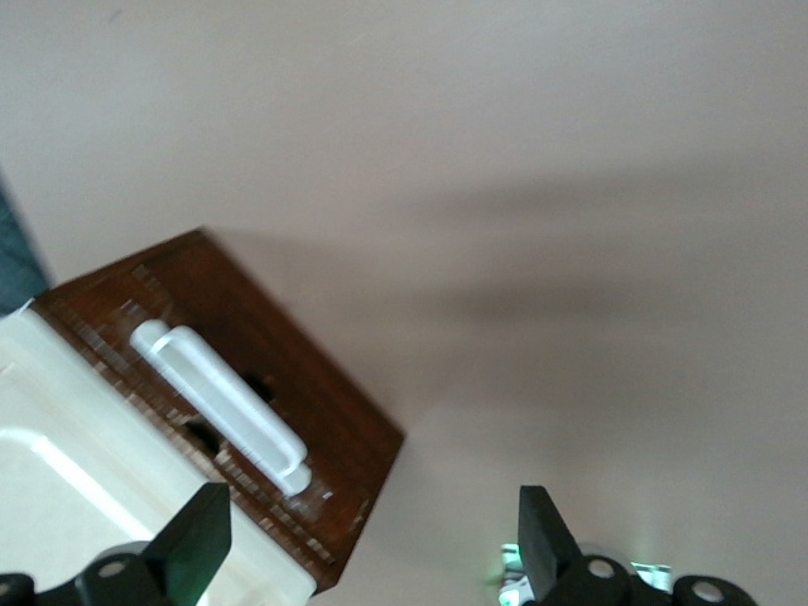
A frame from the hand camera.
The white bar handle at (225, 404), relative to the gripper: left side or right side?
left

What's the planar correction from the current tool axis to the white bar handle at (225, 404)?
15.0 centimeters to the left and 7.7 centimeters down

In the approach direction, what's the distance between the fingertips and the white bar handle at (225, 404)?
26.6 centimeters

